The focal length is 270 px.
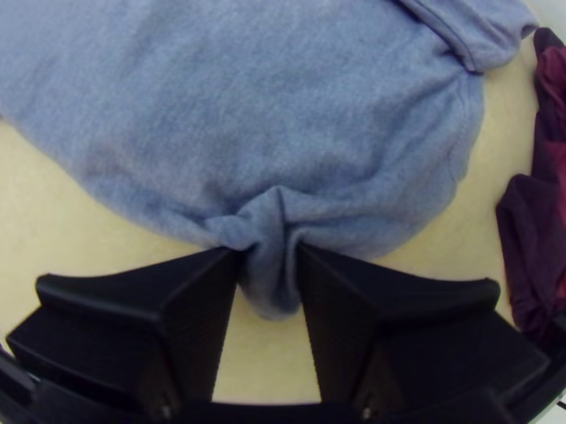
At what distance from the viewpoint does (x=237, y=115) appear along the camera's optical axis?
0.107 meters

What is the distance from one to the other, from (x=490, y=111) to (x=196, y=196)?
0.636ft

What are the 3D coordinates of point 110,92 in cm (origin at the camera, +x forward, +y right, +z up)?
(9.5, -7.8, 5.2)

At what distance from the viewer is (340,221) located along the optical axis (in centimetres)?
11.7

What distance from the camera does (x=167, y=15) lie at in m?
0.095

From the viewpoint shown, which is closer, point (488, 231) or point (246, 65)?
point (246, 65)

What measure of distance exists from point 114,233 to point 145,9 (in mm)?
112

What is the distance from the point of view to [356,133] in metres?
0.114

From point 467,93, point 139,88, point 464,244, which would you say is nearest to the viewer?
point 139,88

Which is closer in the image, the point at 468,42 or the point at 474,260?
the point at 468,42

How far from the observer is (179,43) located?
99 millimetres

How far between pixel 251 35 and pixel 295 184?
0.072 meters

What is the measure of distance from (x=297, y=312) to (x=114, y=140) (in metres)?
0.116

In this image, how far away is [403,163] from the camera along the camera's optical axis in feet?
0.385

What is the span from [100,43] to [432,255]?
213mm

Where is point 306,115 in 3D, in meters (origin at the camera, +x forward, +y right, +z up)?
(0.111, 0.011, 0.041)

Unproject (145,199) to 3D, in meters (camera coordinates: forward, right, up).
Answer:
(0.105, -0.058, 0.004)

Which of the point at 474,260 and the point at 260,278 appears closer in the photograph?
the point at 260,278

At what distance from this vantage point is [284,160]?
0.361 ft

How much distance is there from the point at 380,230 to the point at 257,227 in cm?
5.8

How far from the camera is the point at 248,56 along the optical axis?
10.5 cm

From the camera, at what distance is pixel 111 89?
0.095 metres

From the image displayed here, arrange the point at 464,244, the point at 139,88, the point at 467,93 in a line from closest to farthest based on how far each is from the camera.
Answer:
the point at 139,88 → the point at 467,93 → the point at 464,244
